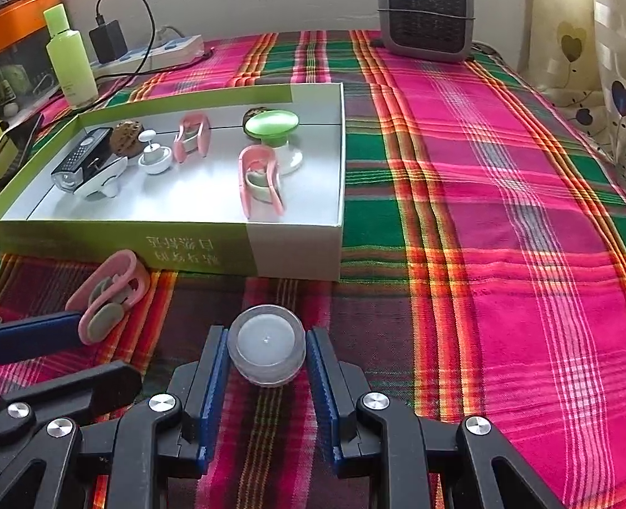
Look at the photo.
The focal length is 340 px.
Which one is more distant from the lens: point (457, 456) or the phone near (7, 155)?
the phone near (7, 155)
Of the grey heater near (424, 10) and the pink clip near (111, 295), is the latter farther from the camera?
no
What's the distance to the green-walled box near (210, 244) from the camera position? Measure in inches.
5.6 inches
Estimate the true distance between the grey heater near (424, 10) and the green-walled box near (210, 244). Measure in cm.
37.2 centimetres
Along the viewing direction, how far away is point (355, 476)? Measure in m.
0.070 metres
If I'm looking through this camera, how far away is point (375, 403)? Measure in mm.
81 millimetres
